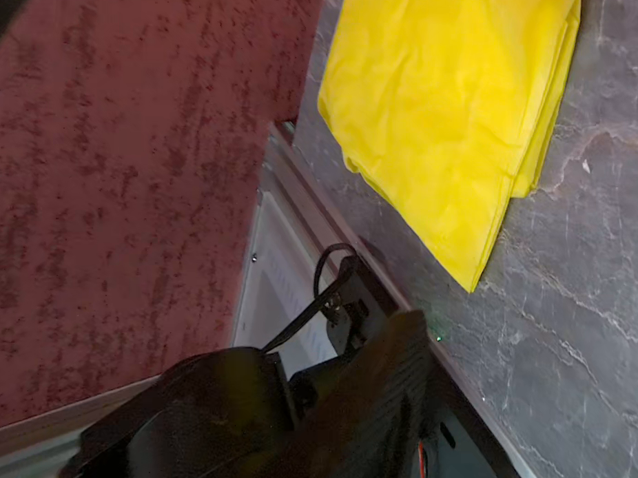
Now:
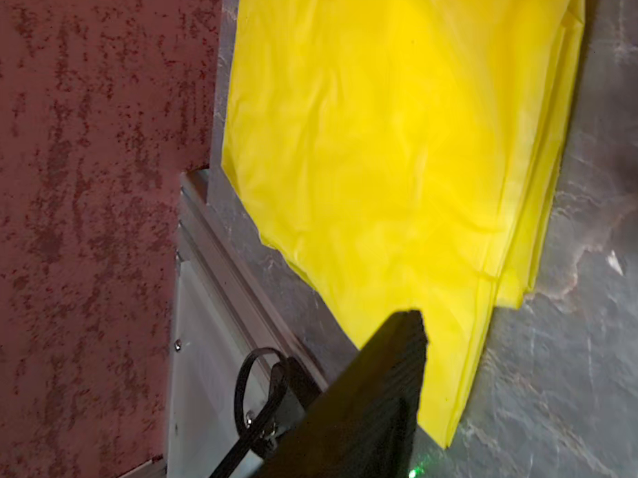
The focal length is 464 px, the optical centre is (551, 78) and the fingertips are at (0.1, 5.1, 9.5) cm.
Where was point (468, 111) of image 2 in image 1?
[506, 71]
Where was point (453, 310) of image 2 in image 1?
[484, 197]
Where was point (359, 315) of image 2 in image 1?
[419, 208]
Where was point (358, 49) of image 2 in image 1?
[436, 30]
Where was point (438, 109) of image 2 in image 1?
[487, 70]
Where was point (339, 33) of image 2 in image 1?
[423, 19]
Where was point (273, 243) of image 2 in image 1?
[356, 164]
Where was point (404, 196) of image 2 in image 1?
[459, 126]
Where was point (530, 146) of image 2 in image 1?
[541, 95]
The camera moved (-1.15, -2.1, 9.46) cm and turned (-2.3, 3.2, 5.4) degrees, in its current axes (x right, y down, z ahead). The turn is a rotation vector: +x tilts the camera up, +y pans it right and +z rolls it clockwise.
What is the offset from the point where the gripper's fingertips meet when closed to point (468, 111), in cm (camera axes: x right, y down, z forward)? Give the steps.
In image 1: (506, 71)
Lens distortion: small
With the camera's turn undone = (506, 71) rotated by (2.3, -3.2, -5.4) degrees = (478, 58)
Shift in y = 58 - 111 = -53 px
Pixels from centre = 58 - 78 = -20 px
Depth = (focal length * move down - pixels from centre * move ahead) / shift = (464 * (-2.1) - (-20) * 9.46) / (-53) = (-974.4 - (-189.2)) / (-53) = -785.2 / (-53) = 14.8 cm
Right of the camera = (x - centre x) * depth / focal length = (468 - 551) * 14.8 / 464 = -2.6 cm
Down from the camera = (y - centre y) * depth / focal length = (111 - 78) * 14.8 / 464 = 1.1 cm
Offset = (right, down, depth) - fingertips = (-2.6, 1.1, 14.8) - (0.1, 5.1, 9.5) = (-2.7, -4.0, 5.3) cm
Is that point where the fingertips would close? no
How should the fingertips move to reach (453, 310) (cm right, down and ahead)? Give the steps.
In image 1: (484, 197)
Lens distortion: small
With the camera's turn undone = (484, 197) rotated by (2.3, -3.2, -5.4) degrees = (469, 185)
Shift in y = 185 - 310 = -125 px
Pixels from centre = 185 - 78 = 107 px
Depth = (focal length * move down - pixels from centre * move ahead) / shift = (464 * (-2.1) - 107 * 9.46) / (-125) = (-974.4 - 1012.22) / (-125) = -1986.62 / (-125) = 15.9 cm
Right of the camera ~ -3.3 cm
Down from the camera ~ 7.4 cm
Offset = (right, down, depth) - fingertips = (-3.3, 7.4, 15.9) - (0.1, 5.1, 9.5) = (-3.4, 2.3, 6.4) cm
Is that point where the fingertips would close? no
